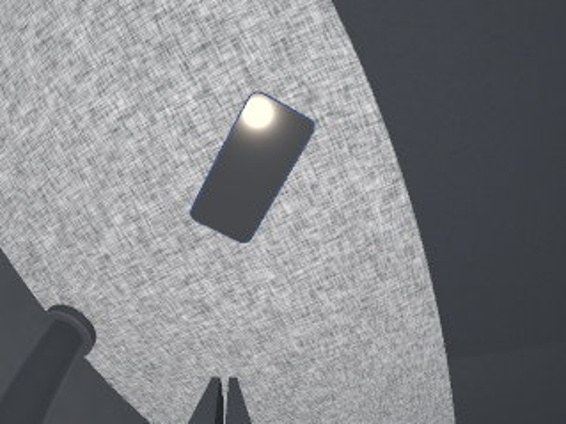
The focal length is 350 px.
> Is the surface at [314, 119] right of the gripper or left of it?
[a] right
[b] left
a
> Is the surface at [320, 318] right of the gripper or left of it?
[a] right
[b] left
a
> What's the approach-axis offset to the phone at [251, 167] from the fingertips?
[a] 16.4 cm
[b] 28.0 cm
b
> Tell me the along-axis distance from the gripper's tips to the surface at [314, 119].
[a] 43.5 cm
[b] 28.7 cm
b
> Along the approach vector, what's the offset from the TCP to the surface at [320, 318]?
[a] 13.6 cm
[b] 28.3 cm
b
